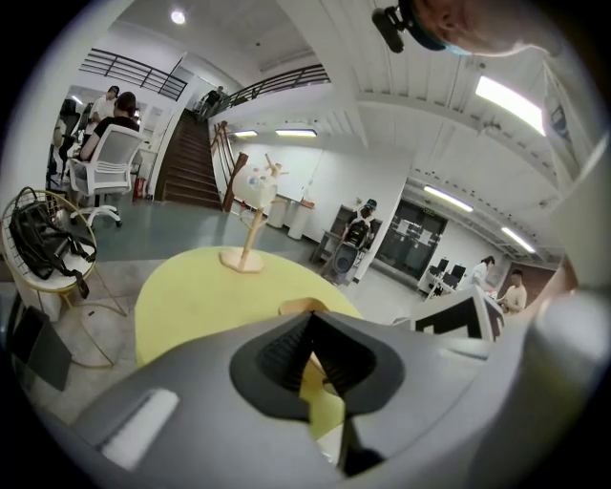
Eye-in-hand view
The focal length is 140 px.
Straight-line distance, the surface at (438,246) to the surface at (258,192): 538 centimeters.
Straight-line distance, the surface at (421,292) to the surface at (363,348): 548 centimeters.
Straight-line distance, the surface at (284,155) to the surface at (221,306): 394 centimeters.
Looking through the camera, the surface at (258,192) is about 33 centimeters away.
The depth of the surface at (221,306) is 26 centimeters.
